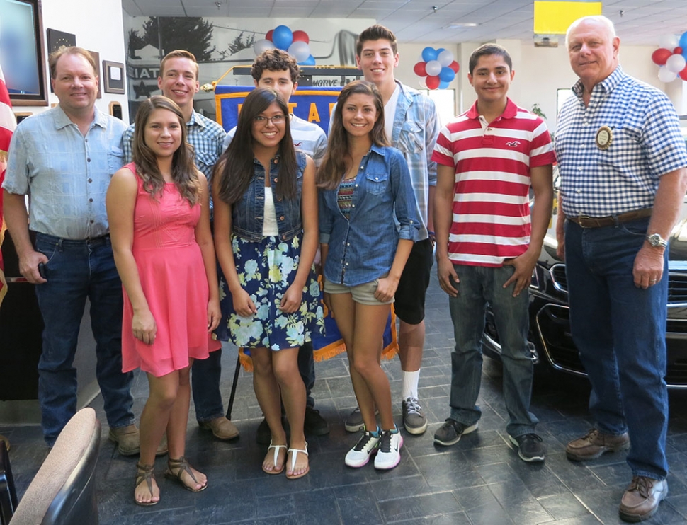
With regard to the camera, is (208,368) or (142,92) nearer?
(208,368)

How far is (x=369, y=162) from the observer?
94.4 inches

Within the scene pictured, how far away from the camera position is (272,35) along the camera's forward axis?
10.9 meters

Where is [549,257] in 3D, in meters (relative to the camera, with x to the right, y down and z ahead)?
(1.04, -0.02, 2.97)

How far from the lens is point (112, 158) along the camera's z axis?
8.58ft

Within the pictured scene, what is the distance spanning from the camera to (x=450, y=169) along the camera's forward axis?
2.59m

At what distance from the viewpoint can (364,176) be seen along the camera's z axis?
238 cm

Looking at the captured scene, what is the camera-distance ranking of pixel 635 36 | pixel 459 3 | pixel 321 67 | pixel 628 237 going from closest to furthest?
1. pixel 628 237
2. pixel 321 67
3. pixel 459 3
4. pixel 635 36

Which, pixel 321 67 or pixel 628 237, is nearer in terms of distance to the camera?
pixel 628 237

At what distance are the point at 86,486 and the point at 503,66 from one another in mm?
2141

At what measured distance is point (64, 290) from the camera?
2.59 m

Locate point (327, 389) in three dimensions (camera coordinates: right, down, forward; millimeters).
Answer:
(-94, 751, 3480)

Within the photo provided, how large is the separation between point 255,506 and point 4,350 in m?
1.67

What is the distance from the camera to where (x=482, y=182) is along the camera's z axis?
2.47 meters

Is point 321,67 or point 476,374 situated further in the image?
point 321,67

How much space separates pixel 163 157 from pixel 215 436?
1.40 m

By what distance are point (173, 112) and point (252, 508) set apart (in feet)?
5.08

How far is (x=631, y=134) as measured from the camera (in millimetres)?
2154

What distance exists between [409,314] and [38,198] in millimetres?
1737

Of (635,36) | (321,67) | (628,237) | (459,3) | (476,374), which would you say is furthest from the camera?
(635,36)

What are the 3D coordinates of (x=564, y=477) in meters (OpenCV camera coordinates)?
(0.92, 0.89, 2.45)

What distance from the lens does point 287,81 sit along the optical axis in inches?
107

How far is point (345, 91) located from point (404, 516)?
1665 mm
